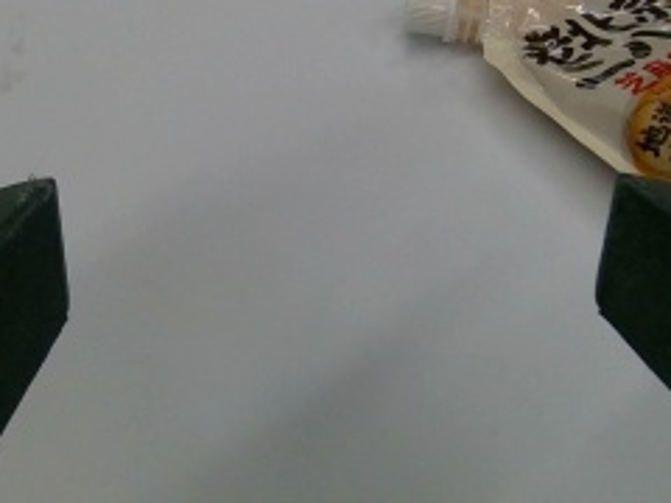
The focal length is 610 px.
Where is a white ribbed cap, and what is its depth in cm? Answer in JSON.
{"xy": [431, 9], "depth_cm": 20.7}
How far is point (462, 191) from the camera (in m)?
0.178
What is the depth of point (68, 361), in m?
0.171
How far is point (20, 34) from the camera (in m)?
0.275
